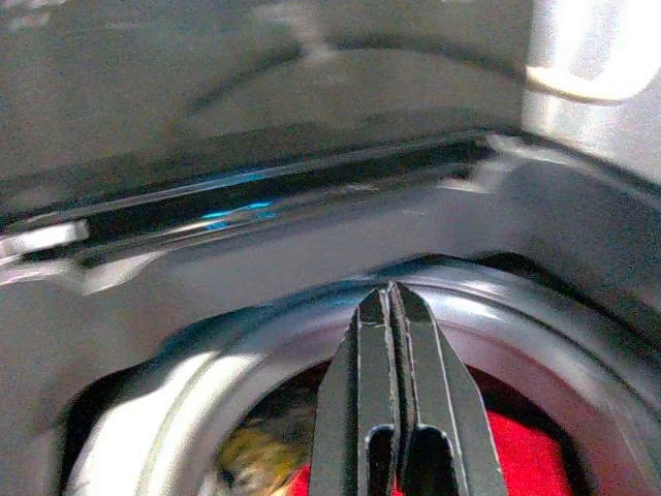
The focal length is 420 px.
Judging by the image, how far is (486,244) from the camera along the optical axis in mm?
367

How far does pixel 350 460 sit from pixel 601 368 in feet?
1.205

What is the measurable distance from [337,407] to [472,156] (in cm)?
30.4

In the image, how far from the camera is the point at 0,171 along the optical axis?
8.86 inches

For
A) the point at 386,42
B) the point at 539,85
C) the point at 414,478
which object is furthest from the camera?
the point at 539,85

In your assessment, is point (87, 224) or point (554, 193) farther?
point (554, 193)

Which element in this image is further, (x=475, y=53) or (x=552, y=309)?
(x=552, y=309)

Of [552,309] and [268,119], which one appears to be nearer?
[268,119]

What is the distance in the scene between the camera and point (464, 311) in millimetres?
412

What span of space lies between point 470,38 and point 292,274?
0.715 ft

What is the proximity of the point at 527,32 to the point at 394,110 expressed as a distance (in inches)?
4.78

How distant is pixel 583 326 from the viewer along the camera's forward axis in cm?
35.9

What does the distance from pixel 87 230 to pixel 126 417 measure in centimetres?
13.8

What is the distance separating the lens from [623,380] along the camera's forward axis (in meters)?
0.336

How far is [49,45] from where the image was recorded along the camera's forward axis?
0.212 metres

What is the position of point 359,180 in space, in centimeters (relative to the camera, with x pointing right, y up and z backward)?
(1.9, 4.9, -30.9)

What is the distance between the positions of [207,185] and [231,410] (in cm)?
22.2

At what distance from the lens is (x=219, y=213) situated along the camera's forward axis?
27.5 cm

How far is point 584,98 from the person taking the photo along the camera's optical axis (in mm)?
377

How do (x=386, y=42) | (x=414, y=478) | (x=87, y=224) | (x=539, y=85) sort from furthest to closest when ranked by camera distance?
(x=539, y=85), (x=386, y=42), (x=87, y=224), (x=414, y=478)

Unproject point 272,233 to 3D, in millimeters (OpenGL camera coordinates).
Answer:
(-42, 9, -285)

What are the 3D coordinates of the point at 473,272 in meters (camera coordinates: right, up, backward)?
(0.134, -0.024, -0.401)

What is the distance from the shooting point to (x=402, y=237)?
0.340 meters
